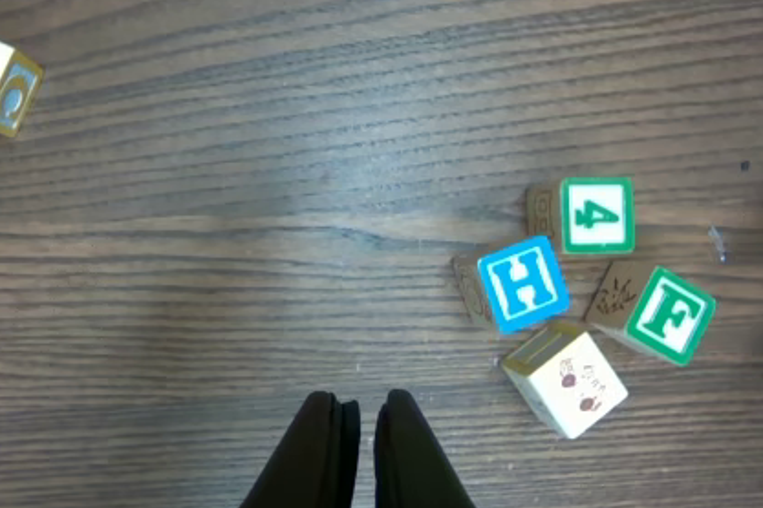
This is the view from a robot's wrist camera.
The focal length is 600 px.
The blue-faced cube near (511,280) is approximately 3.8 centimetres in width.
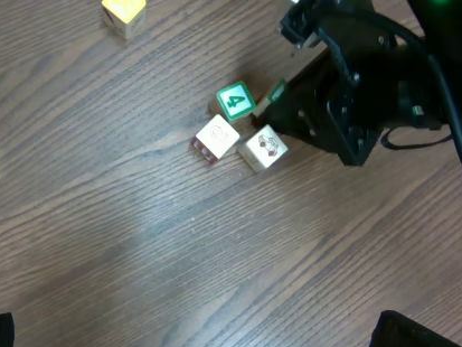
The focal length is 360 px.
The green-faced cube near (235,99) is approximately 2.9 centimetres in width.
